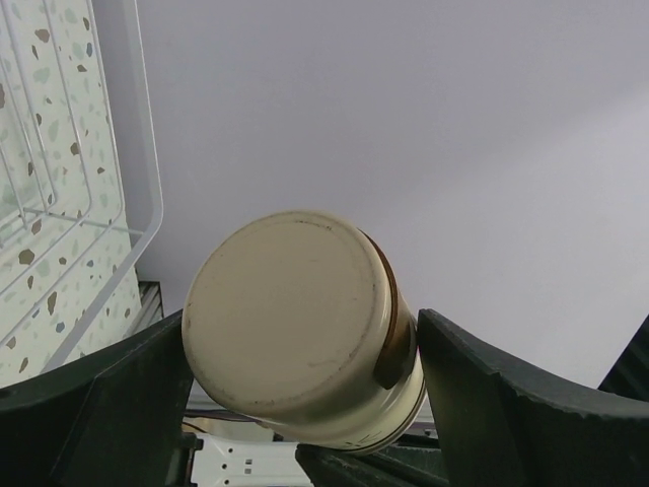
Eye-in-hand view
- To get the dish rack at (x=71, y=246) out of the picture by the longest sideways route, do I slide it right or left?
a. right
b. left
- a. right
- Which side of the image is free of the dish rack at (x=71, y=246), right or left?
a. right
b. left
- a. right
